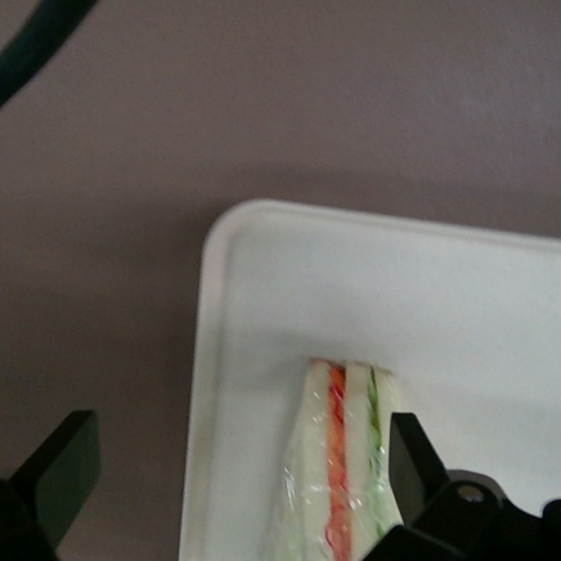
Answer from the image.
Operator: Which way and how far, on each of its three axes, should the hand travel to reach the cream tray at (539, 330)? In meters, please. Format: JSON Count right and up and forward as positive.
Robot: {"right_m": 0.140, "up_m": 0.002, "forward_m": 0.086}
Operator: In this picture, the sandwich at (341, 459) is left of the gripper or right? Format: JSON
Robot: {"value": "right"}
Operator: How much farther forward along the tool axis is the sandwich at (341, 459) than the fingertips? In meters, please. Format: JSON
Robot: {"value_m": 0.066}
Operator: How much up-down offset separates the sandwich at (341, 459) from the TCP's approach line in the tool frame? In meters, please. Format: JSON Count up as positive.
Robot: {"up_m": -0.055}
